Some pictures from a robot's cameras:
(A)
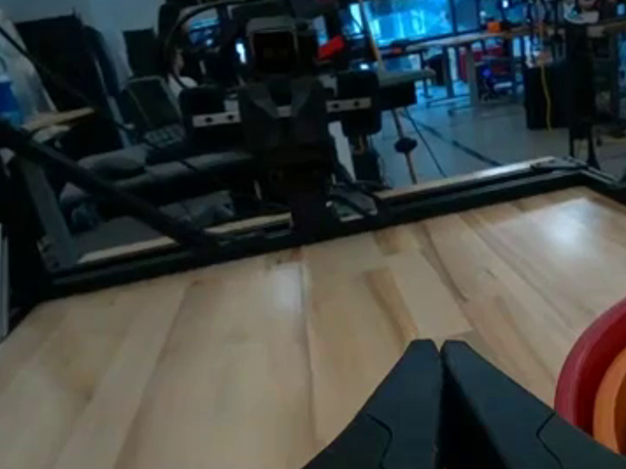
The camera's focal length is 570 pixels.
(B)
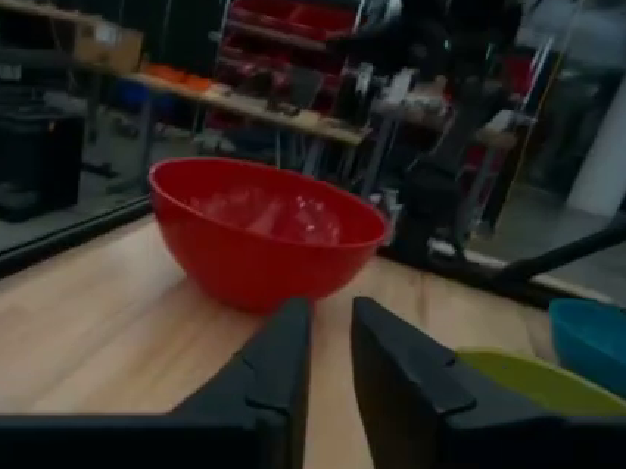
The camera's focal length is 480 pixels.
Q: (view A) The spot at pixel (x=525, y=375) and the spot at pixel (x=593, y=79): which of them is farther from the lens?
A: spot at pixel (x=593, y=79)
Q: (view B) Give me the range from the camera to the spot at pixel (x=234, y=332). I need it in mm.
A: 449
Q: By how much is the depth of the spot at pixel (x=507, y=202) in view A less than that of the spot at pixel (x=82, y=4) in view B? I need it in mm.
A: 3583
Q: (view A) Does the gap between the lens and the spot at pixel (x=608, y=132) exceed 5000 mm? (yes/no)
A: No
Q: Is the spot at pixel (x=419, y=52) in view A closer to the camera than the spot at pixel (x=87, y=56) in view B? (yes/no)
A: No
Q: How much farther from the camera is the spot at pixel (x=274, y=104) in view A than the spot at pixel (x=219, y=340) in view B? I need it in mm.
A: 114
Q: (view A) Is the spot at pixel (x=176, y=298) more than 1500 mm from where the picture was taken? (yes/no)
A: No
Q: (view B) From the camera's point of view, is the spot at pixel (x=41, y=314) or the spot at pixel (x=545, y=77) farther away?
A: spot at pixel (x=545, y=77)
